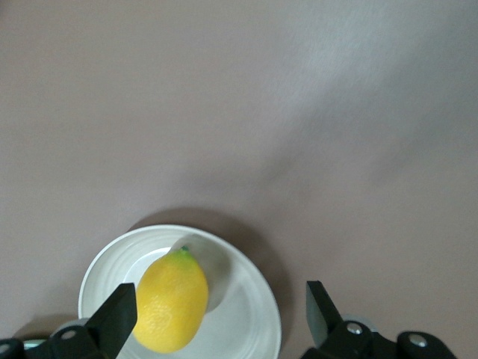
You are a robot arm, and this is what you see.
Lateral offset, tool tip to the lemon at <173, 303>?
left 4.1 centimetres
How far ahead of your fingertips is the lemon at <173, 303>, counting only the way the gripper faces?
5.6 centimetres
